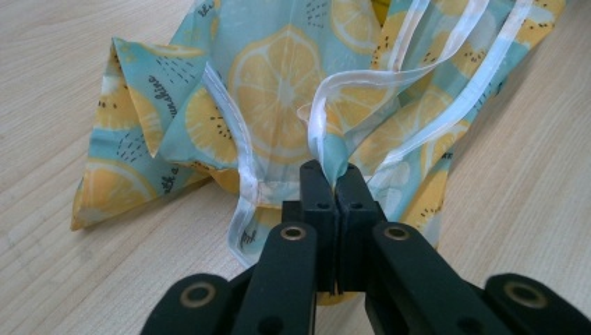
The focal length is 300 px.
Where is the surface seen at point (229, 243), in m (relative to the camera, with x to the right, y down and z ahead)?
(-0.029, 0.033, 0.132)

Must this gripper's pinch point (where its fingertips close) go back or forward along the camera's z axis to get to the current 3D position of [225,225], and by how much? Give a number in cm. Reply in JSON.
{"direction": "forward", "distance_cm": 3.3}

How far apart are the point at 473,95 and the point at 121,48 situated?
0.544 feet

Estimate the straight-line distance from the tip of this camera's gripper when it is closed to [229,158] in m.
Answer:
0.042

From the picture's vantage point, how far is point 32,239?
0.465 feet

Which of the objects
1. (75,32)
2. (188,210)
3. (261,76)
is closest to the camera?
(261,76)

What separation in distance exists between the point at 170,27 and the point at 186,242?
0.156 m

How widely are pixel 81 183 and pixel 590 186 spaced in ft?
0.838

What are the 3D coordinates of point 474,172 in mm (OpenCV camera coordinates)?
(98, 2, 165)

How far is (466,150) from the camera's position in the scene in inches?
6.73

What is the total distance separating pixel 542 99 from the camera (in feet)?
0.622

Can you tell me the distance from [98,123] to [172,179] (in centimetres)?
4.0

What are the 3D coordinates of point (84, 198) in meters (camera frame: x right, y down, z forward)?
(-0.090, 0.013, 0.128)

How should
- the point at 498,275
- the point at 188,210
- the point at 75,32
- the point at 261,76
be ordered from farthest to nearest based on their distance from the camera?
1. the point at 75,32
2. the point at 188,210
3. the point at 261,76
4. the point at 498,275

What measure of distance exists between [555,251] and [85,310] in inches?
8.56

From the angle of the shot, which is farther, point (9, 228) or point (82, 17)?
point (82, 17)

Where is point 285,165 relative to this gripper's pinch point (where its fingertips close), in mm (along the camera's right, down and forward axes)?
(-14, -8, 17)

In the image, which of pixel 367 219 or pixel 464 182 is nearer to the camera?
pixel 367 219

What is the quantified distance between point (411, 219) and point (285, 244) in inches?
3.22

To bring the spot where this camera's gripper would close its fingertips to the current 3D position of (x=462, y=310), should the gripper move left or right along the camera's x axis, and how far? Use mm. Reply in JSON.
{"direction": "right", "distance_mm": 17}

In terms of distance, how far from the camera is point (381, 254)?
66 millimetres

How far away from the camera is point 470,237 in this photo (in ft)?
0.486

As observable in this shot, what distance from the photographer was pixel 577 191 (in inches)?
6.34

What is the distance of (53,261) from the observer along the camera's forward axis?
137 mm

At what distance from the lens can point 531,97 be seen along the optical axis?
7.51 inches

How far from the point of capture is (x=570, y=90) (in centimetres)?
19.4

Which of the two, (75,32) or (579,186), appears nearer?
(579,186)
